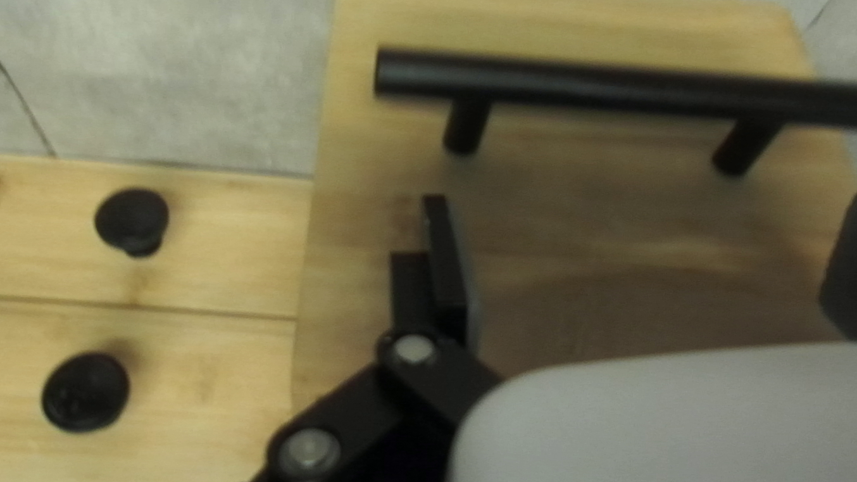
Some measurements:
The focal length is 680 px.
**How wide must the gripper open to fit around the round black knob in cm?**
The estimated width of the round black knob is 3.1 cm.

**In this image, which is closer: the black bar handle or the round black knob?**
Between the black bar handle and the round black knob, the one more in the foreground is the black bar handle.

